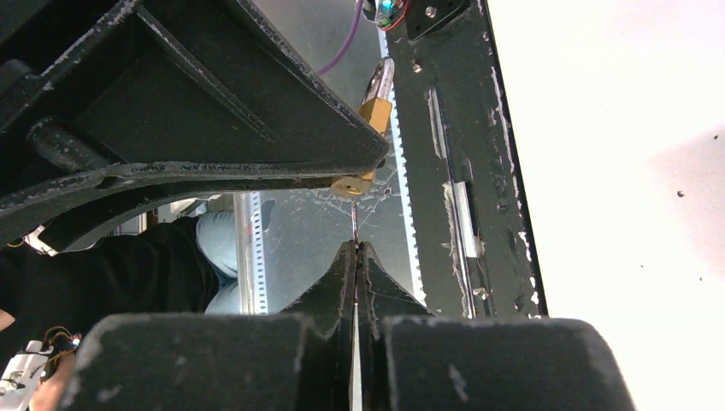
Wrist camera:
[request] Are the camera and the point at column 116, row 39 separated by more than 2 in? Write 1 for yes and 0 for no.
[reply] 1
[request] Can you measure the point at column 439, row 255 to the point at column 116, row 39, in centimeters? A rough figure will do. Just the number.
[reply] 31
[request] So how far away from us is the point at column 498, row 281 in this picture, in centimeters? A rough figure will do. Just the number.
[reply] 31
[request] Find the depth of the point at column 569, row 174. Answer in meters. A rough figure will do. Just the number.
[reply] 0.27
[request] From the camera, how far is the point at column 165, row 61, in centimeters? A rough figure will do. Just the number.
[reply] 10
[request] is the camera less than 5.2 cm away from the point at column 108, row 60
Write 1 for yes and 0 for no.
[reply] 0
